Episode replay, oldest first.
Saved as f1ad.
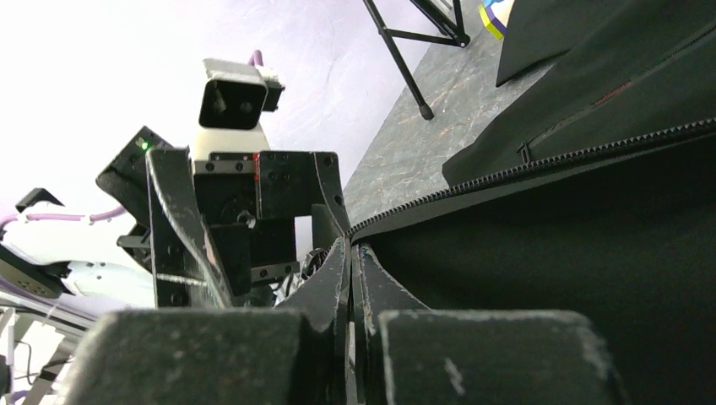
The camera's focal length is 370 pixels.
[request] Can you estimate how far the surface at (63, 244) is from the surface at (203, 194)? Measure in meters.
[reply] 0.273 meters
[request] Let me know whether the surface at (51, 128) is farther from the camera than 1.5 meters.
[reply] no
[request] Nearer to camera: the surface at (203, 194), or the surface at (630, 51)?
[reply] the surface at (203, 194)
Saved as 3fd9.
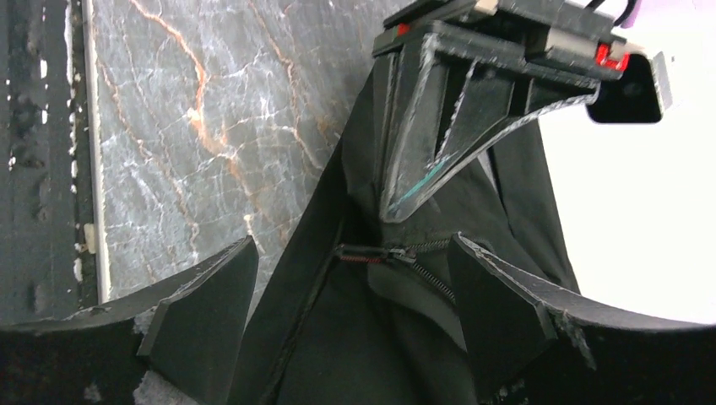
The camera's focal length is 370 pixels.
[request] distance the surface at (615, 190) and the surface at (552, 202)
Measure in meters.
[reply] 0.206 meters
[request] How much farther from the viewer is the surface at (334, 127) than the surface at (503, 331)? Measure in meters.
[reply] 0.173 meters
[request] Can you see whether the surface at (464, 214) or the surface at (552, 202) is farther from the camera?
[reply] the surface at (552, 202)
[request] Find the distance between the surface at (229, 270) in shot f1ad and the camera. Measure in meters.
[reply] 0.243 meters
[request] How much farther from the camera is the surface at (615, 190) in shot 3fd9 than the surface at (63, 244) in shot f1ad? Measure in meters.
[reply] 0.214 meters
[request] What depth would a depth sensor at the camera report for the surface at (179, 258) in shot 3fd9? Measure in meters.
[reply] 0.175 meters
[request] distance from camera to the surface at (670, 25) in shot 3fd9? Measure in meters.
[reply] 0.565 meters
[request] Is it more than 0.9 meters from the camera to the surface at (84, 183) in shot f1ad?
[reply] no
